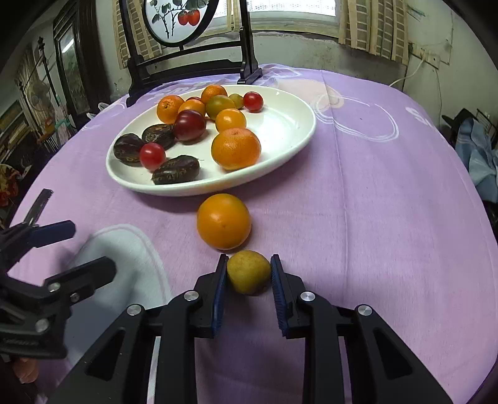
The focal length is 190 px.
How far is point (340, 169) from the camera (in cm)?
17.2
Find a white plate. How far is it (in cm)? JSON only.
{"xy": [284, 125], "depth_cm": 21.6}
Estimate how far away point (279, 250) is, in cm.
13.3
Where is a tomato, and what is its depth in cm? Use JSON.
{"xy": [152, 156], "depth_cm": 16.6}
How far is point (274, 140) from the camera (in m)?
0.20
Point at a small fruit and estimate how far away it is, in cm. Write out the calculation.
Position in the image: (223, 218)
Endpoints: (223, 193), (223, 249)
Apparent size = 249 - 193 = 56 px
True size ≈ 3.7 cm
Distance from the camera = focal length × true size / apparent size = 190 × 3.7 / 56 = 12.6 cm
